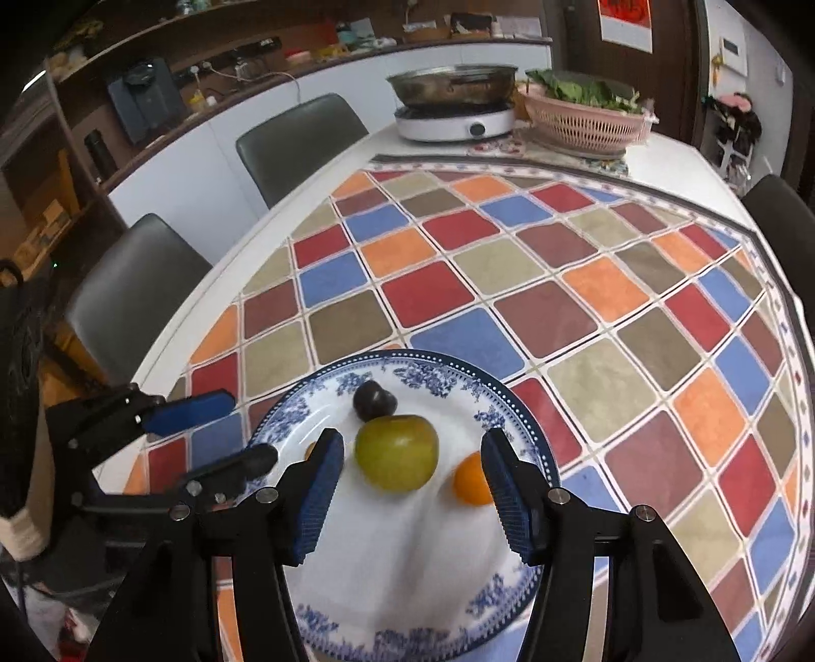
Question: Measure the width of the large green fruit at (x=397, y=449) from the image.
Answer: Probably around 0.045 meters.

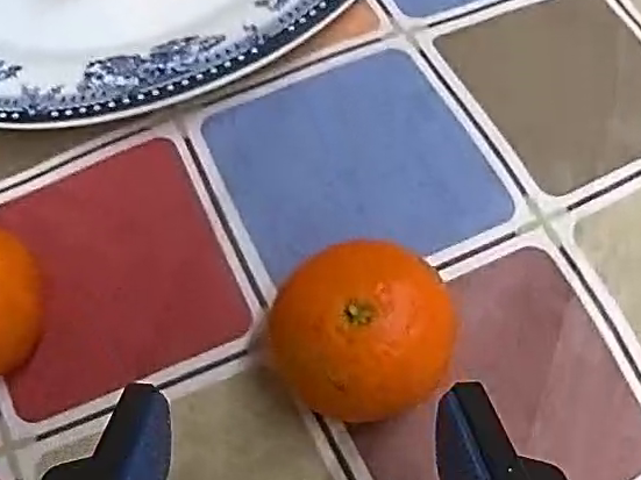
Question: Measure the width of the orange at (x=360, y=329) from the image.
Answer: Probably around 0.039 meters.

